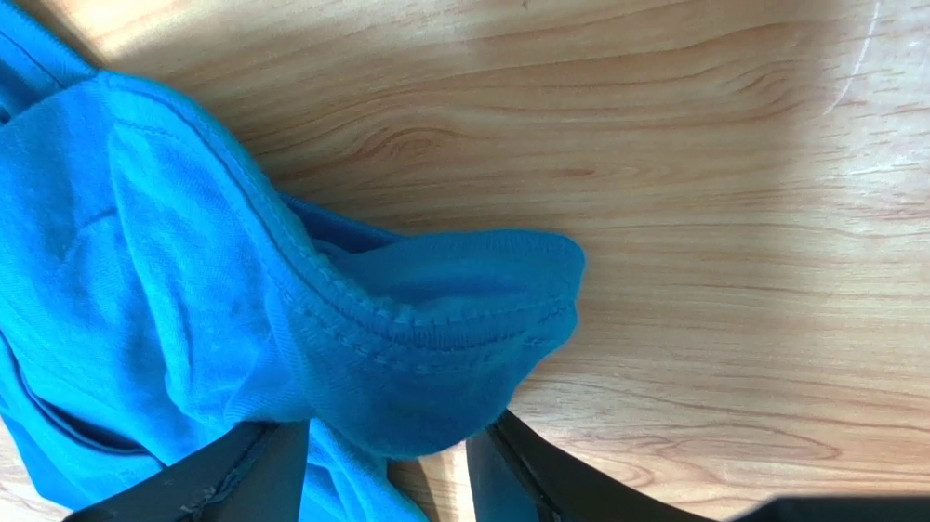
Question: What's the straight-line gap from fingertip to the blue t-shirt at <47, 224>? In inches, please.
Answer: 3.5 inches.

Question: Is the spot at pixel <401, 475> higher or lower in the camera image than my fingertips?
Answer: Lower.

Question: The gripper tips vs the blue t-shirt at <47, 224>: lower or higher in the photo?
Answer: Lower.

